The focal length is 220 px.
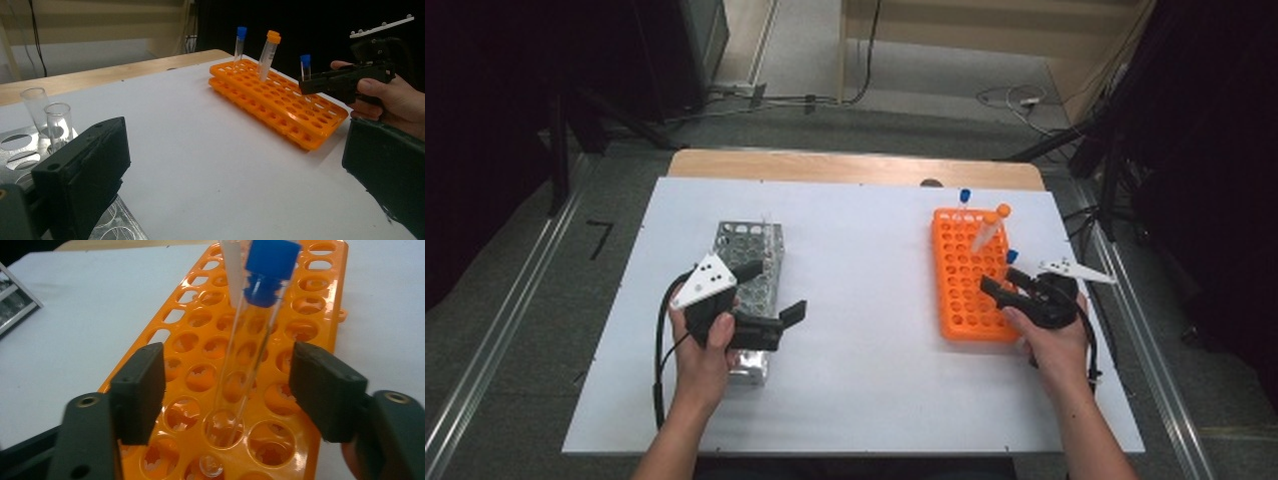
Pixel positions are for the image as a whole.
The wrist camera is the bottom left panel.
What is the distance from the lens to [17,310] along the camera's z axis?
12.01 inches

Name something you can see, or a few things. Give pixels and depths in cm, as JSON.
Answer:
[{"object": "orange tube rack", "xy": [201, 340], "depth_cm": 13.9}, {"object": "blue cap", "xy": [272, 262], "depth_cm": 6.9}]

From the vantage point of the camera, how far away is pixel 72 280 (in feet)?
1.190

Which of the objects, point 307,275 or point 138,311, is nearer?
point 307,275

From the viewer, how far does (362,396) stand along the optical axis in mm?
66

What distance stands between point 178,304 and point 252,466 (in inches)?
4.93

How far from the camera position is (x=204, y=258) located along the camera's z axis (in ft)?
0.678

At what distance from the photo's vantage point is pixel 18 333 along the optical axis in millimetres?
296

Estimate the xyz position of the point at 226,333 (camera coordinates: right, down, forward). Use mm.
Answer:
(9, -17, 138)

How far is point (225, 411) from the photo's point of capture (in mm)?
105

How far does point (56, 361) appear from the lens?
0.786 ft

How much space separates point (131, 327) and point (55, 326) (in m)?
0.123

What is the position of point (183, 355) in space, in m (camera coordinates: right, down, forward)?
(-0.018, -0.003, 0.134)

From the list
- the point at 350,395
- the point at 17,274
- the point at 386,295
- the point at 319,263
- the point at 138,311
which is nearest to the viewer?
the point at 350,395

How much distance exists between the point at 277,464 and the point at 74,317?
1.003ft

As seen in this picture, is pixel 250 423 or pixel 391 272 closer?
pixel 250 423

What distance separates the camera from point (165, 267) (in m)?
0.314

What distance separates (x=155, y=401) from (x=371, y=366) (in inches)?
5.97
